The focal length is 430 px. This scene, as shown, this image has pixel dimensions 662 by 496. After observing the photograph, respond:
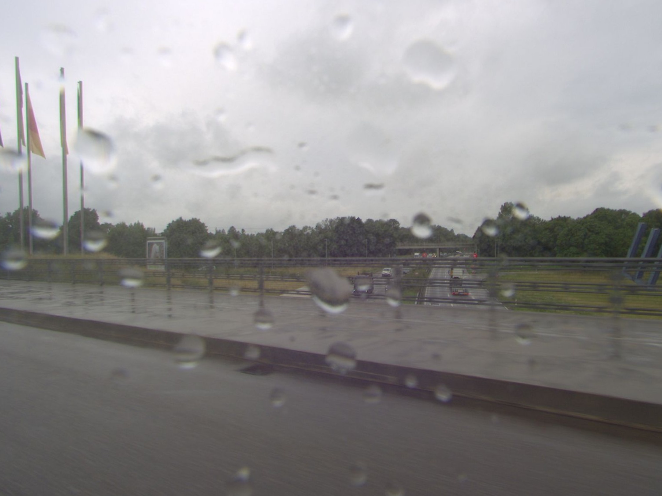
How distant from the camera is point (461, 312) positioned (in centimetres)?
870

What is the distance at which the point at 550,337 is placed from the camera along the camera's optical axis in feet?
20.3

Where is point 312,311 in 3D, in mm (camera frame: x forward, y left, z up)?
(9273, 388, -1315)

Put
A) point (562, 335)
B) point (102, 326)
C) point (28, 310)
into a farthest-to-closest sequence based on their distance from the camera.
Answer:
point (28, 310) > point (102, 326) > point (562, 335)

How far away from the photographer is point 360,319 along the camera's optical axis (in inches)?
317

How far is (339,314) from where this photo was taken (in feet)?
29.3

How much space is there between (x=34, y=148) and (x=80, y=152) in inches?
234

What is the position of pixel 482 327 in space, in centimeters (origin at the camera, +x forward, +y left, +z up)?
(710, -254, -128)

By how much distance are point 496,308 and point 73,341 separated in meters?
7.99

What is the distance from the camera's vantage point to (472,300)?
8.98 metres

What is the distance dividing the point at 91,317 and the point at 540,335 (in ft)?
28.3

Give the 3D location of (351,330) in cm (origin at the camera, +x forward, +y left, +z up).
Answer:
(717, -35, -133)

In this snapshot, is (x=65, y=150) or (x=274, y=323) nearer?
(x=274, y=323)

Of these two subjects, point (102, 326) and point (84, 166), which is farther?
point (84, 166)

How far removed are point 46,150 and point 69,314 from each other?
5142 cm

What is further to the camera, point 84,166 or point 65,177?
point 84,166

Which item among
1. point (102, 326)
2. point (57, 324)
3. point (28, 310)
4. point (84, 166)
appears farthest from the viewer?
point (84, 166)

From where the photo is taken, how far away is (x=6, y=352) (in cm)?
704

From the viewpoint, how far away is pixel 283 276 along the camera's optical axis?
39.6ft

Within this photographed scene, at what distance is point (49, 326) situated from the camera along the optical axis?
383 inches

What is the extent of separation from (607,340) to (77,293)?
14.3m

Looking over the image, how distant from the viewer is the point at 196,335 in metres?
7.18

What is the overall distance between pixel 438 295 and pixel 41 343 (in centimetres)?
771
